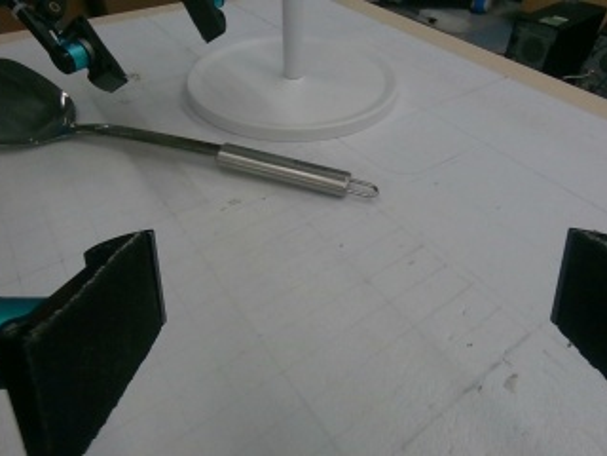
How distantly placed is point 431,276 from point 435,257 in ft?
0.052

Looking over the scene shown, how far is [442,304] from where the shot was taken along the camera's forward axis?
0.746 ft

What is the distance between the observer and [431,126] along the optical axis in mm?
364

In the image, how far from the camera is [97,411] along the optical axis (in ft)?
0.219

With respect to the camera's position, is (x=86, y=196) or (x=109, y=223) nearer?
(x=109, y=223)

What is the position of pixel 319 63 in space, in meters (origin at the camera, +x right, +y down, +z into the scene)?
(0.017, -0.173, 0.433)

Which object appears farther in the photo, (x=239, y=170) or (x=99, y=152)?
(x=99, y=152)

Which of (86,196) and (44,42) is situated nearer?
(44,42)

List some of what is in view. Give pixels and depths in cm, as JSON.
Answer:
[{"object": "spoon", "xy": [150, 133], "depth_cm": 32.9}]

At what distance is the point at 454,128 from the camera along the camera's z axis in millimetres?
361

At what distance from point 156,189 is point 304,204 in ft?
0.356

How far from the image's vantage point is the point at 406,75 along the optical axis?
438 millimetres

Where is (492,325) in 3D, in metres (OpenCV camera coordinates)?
(0.101, 0.052, 0.217)

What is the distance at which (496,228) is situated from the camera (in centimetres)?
27.1

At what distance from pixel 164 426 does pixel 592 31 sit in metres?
1.907

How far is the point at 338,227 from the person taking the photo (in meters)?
0.273

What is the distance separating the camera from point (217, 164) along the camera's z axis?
32.2 centimetres

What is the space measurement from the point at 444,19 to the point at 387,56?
7.224ft
